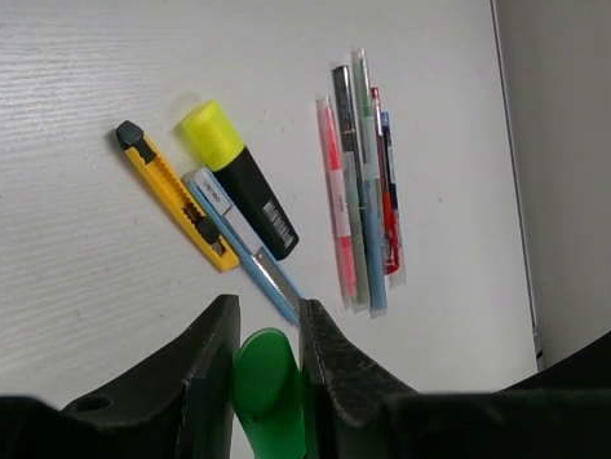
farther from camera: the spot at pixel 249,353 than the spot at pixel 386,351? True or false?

false

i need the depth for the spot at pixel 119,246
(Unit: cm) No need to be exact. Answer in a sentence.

Along the camera's viewing axis, the spot at pixel 119,246 is 25 centimetres out.

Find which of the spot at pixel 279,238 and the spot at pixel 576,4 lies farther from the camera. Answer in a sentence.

Of the spot at pixel 279,238 and the spot at pixel 576,4, the camera is farther from the spot at pixel 576,4.

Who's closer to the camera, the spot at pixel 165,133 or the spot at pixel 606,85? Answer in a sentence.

Of the spot at pixel 165,133 and the spot at pixel 606,85, the camera is closer to the spot at pixel 165,133.

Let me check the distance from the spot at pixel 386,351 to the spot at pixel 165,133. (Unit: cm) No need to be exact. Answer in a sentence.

The estimated distance from the spot at pixel 165,133 to the spot at pixel 386,351 is 25 centimetres.

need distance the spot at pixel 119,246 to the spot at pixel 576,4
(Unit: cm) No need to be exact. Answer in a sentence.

The spot at pixel 576,4 lies at a distance from the spot at pixel 119,246 of about 59 centimetres.

